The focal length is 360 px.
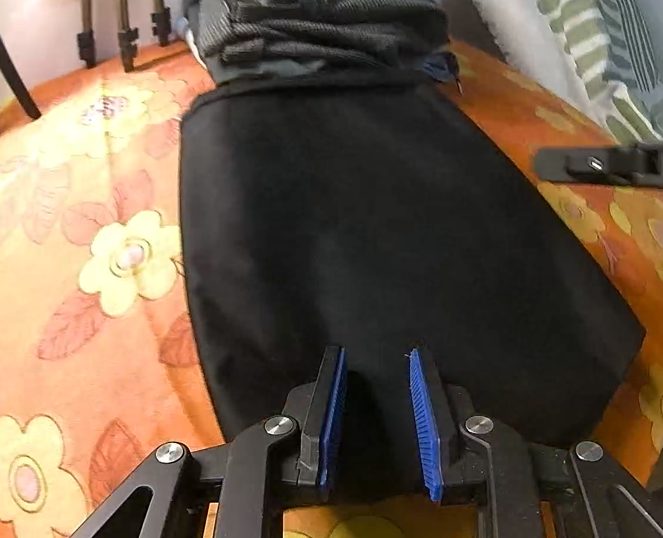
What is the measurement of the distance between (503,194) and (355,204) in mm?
84

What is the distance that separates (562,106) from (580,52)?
130 mm

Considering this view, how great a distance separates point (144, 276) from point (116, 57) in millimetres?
390

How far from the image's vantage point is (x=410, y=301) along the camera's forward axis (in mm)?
143

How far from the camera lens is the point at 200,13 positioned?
0.262 meters

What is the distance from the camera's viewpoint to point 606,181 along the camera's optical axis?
133 mm

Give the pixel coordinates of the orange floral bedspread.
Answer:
(61, 255)

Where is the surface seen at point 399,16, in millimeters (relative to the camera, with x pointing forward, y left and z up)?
(257, -53, 221)

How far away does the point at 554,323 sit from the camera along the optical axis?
0.134m

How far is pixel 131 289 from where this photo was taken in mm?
164

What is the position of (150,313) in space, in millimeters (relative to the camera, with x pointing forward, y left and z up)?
(157, 87, -21)

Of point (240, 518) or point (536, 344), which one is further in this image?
point (536, 344)

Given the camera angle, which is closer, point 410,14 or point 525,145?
point 410,14

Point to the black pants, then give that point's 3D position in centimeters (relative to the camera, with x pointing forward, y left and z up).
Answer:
[361, 237], at (16.0, -1.3, 1.4)

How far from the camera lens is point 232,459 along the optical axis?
6.6 cm

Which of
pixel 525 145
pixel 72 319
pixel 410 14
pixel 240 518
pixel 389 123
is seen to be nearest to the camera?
pixel 240 518

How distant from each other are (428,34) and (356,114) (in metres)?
0.159

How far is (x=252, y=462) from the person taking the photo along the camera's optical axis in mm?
65

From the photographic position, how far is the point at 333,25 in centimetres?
24.7
